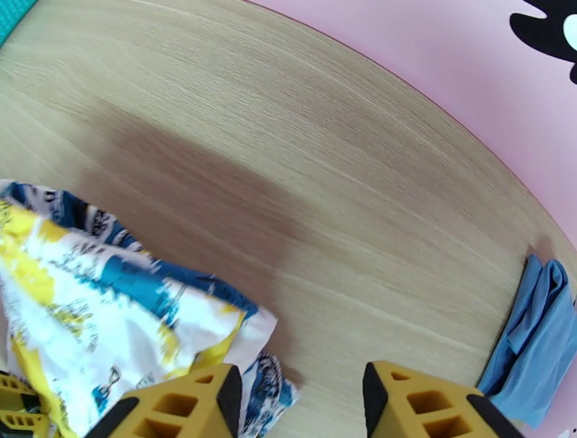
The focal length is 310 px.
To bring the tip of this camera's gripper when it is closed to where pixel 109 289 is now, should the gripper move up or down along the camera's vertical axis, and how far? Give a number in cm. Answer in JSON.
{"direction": "up", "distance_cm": 2.0}

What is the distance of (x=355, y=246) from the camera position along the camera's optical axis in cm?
23.0

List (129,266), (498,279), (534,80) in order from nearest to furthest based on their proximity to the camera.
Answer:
(129,266) → (534,80) → (498,279)

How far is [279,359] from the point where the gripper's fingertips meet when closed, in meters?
0.135

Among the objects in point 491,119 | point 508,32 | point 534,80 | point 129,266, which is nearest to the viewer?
point 129,266

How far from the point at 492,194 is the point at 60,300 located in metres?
0.360

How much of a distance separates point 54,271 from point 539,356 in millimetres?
420

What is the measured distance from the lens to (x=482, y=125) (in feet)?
0.815

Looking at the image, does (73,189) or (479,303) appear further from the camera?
(479,303)

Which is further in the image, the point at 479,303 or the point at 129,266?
the point at 479,303

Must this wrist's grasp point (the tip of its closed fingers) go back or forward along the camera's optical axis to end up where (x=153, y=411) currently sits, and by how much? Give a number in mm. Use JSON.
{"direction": "back", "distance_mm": 33}

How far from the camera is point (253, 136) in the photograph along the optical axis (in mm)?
222

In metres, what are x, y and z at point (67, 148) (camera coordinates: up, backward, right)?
(0.067, -0.192, -0.198)

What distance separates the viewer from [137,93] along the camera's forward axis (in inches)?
8.11

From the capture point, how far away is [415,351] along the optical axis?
0.768ft

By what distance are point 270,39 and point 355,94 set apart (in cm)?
9.2

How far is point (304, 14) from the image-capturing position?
9.14 inches

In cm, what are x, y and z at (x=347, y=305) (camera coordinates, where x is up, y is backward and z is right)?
(-6.0, -22.6, 3.7)

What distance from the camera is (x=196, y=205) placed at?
21.1cm

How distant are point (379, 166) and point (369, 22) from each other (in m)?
0.131

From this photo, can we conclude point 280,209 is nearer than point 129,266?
No

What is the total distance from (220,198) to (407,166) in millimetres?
154

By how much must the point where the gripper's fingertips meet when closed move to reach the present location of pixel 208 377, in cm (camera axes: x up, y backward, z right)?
(0.5, 1.3, -2.9)

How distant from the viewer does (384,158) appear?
0.240 metres

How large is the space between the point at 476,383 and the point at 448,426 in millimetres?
270

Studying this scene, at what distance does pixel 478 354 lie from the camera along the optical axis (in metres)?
0.248

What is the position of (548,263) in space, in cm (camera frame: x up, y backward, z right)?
(-4.0, -24.2, 27.6)
